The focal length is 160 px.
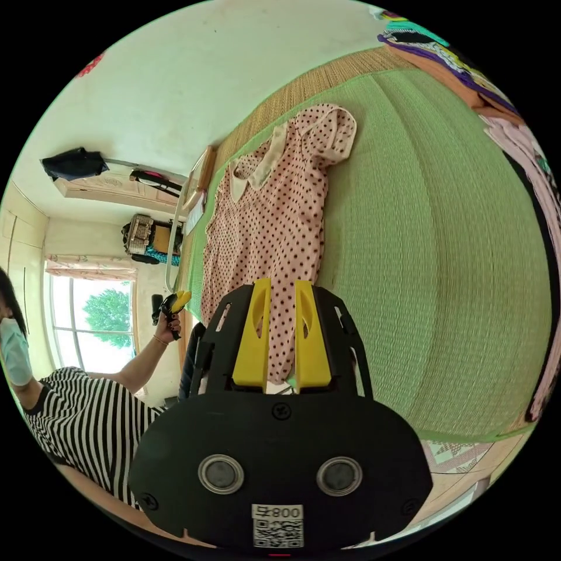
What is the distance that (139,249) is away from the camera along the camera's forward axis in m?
1.808

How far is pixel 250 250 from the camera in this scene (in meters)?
0.382

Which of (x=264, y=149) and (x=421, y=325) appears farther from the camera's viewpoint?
(x=264, y=149)

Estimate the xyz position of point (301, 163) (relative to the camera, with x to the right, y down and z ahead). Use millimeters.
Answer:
(38, -255, 290)

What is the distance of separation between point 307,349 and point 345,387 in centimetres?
2.5

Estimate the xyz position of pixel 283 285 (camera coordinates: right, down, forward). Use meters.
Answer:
(-0.001, 0.001, 0.277)

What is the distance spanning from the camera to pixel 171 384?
287.0 centimetres

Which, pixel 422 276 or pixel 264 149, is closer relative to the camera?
pixel 422 276

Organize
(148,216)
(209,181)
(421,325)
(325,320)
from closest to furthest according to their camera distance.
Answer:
(325,320), (421,325), (209,181), (148,216)

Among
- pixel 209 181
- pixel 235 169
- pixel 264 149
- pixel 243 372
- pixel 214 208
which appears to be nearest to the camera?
pixel 243 372

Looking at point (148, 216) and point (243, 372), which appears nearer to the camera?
point (243, 372)

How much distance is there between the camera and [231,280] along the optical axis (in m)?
0.411

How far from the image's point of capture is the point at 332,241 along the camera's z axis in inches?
9.36

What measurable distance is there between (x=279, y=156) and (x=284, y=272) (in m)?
0.309

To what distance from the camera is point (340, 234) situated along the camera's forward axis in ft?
0.752

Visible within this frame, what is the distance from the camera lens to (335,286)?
0.229 meters

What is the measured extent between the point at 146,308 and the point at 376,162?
379.6cm

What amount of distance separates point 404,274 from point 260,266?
26.4 centimetres

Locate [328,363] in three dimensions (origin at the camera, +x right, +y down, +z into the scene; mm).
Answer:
(20, 35, 66)

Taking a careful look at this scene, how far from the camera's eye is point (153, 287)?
2651 millimetres

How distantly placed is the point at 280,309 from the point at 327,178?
0.242m

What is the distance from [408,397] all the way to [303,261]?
0.788 feet

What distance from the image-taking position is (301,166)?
289mm
